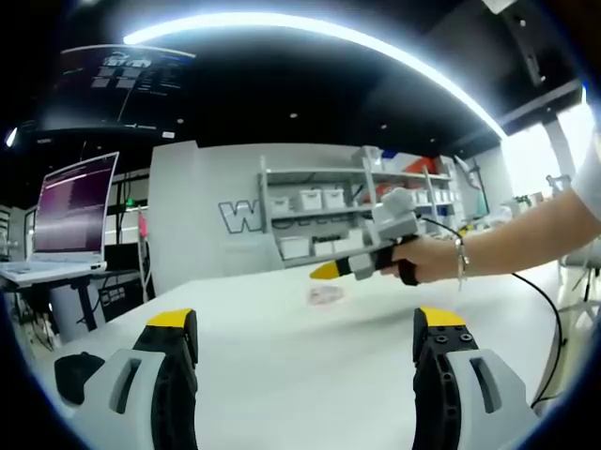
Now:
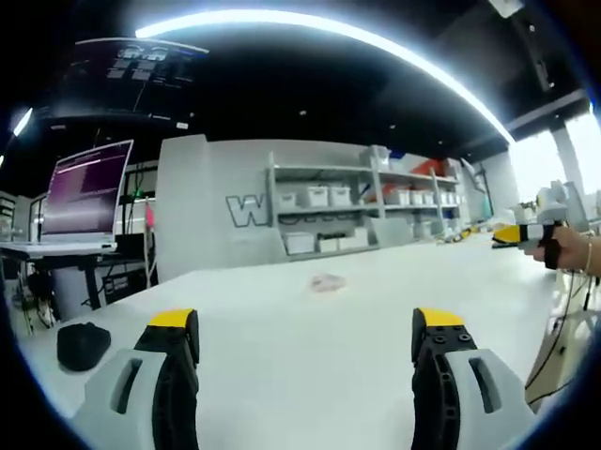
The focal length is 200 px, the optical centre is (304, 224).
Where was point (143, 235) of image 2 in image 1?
[137, 245]
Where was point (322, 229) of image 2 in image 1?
[316, 232]
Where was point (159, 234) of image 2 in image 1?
[152, 244]
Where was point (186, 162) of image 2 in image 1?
[177, 169]
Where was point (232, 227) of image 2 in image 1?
[226, 234]
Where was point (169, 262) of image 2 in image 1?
[164, 274]
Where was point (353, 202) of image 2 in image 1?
[347, 203]
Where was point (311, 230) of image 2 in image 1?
[305, 233]
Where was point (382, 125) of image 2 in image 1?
[374, 125]
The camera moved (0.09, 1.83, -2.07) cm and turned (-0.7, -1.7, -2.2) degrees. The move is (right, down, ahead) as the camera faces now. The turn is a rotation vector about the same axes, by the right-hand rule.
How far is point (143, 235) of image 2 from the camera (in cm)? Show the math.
Match in image 1: (137, 245)
Lens distortion: too large to triangulate
Estimated depth ≈ 203.9 cm
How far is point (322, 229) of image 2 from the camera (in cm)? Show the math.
Match in image 1: (316, 232)
Lens distortion: small
Corrected for the turn = (316, 232) rotated by (0.7, 1.7, 2.2) degrees = (322, 230)
Shift in y = 230 - 229 = 1 px, too small to triangulate
Estimated depth ≈ 318.9 cm
